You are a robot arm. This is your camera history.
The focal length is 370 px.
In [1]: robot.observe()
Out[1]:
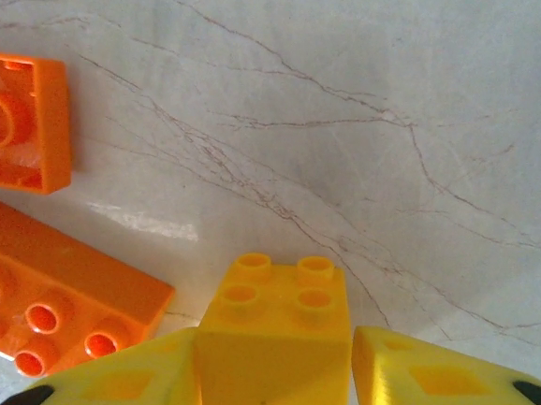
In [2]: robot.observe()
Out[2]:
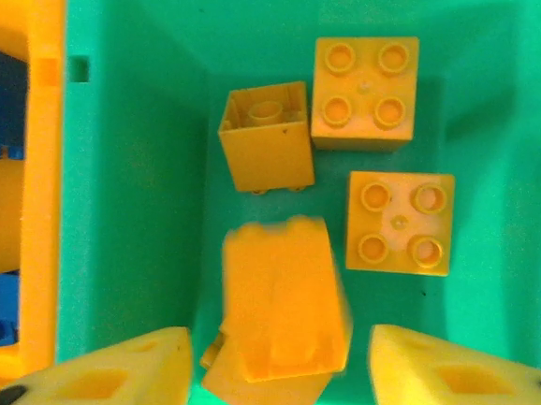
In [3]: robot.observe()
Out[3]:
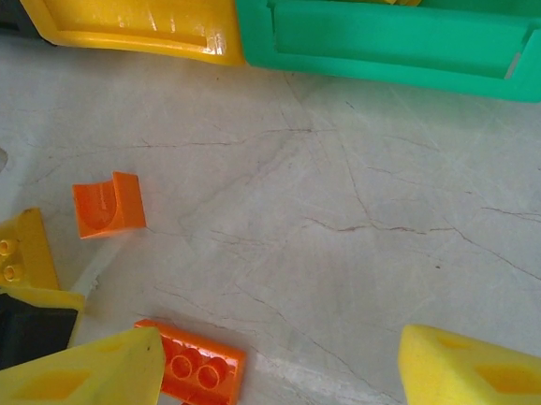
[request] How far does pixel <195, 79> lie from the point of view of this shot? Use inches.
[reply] around 8.3 inches
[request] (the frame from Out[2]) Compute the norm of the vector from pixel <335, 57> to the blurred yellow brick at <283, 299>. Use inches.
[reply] around 3.1 inches
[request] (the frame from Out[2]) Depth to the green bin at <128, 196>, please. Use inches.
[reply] around 4.4 inches
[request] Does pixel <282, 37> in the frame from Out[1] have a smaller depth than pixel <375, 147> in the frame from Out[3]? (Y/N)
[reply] Y
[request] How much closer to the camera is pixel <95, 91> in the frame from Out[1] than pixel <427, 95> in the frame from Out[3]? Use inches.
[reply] 3.0 inches
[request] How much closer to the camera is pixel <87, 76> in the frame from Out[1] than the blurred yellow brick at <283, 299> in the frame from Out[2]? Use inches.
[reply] 0.8 inches
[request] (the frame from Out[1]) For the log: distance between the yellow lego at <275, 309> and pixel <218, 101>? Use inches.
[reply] around 2.1 inches
